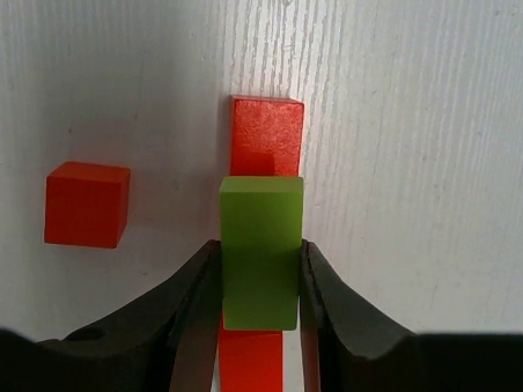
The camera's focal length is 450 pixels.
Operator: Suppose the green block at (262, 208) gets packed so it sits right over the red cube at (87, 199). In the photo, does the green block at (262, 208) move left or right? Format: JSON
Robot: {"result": "left"}
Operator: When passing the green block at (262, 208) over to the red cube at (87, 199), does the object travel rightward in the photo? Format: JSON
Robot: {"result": "no"}
